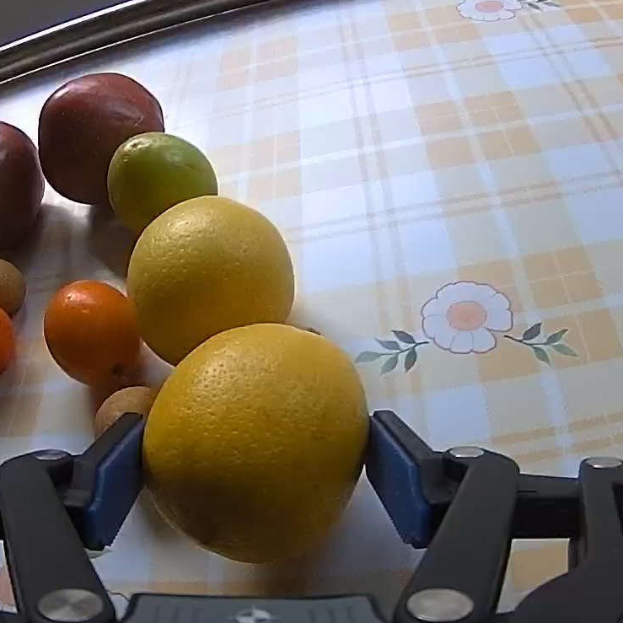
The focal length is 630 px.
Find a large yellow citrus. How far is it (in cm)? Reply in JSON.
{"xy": [255, 430], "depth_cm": 11.2}
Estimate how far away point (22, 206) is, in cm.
28.7
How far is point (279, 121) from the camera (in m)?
0.308
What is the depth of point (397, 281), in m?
0.222
